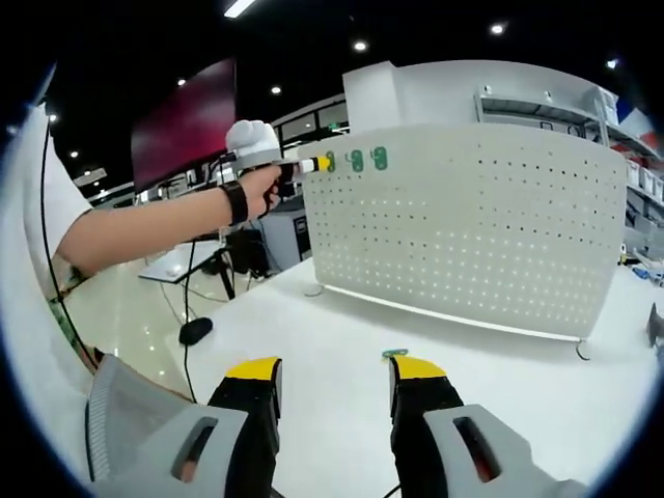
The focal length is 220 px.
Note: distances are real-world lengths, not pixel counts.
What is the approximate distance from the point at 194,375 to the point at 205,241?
557 mm

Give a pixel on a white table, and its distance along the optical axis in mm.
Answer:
(342,332), 416 mm

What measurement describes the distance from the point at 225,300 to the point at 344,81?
3.145 metres

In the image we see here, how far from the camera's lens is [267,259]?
2.609 metres

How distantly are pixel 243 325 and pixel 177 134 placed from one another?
664 millimetres

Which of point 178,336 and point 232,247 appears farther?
point 232,247

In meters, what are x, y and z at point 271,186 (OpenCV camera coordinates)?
(-0.101, -0.110, 0.321)

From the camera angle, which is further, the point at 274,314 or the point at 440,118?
the point at 440,118

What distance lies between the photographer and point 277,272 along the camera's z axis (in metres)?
2.603

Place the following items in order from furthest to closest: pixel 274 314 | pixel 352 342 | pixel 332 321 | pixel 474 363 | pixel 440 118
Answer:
1. pixel 440 118
2. pixel 274 314
3. pixel 332 321
4. pixel 352 342
5. pixel 474 363

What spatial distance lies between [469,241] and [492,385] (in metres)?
0.244

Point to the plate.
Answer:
[467,228]

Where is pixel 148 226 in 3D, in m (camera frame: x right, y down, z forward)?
(-0.216, -0.034, 0.183)

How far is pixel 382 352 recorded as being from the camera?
0.352 meters

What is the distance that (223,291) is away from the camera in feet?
7.651

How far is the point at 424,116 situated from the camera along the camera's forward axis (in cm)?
215.5

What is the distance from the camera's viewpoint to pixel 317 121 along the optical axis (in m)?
3.575

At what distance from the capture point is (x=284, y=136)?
13.586 feet

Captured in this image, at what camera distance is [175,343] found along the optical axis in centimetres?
39.0
